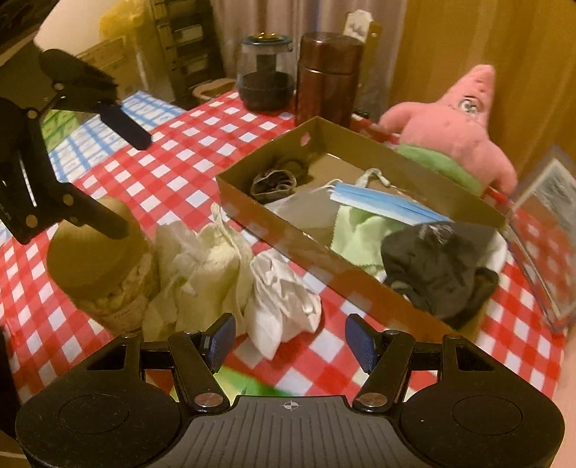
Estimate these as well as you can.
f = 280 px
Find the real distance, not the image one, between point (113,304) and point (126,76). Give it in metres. 1.810 m
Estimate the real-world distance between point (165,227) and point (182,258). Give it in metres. 0.035 m
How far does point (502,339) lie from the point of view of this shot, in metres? 0.253 m
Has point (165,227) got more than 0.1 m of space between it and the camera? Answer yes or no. yes
